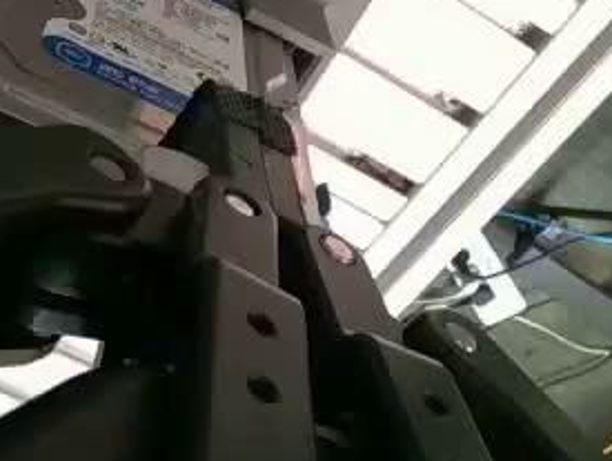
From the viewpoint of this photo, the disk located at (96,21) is 23.1 cm away.
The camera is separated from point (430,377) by 10.4 cm.
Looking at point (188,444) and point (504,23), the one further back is point (504,23).
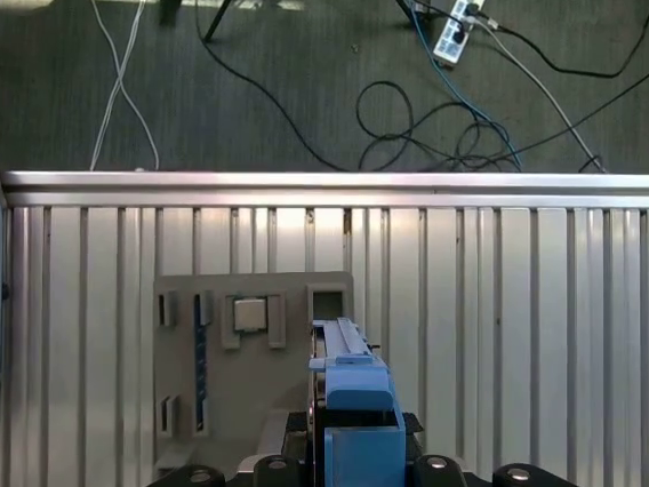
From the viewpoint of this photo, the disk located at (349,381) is 12.8 cm away.
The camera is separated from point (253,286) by 46.8 cm.
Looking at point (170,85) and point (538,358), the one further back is point (170,85).
